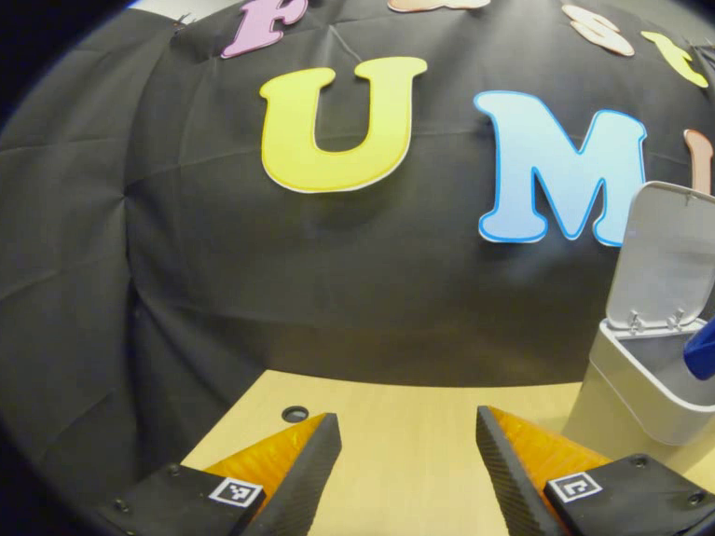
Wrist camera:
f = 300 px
Who's closer to the camera, the surface at (460, 212) or the surface at (190, 433)? The surface at (460, 212) is closest.
Verify: the surface at (656, 294) has smaller depth from the camera than the surface at (532, 250). Return a boolean. true
What is the distance between the camera and the surface at (418, 243)? Its depth is about 52.1 centimeters.
What's the distance from my viewpoint to the surface at (452, 391)? Close to 57.4 centimeters.
Find the distance between the surface at (401, 116) and the surface at (418, 243). About 28.0 centimeters, straight-line.
Give me the direct distance from the surface at (532, 250) to the surface at (460, 212). roughly 15.7 centimeters
How far off is the surface at (401, 116) from whoever took this picture? Close to 48.4 centimeters.
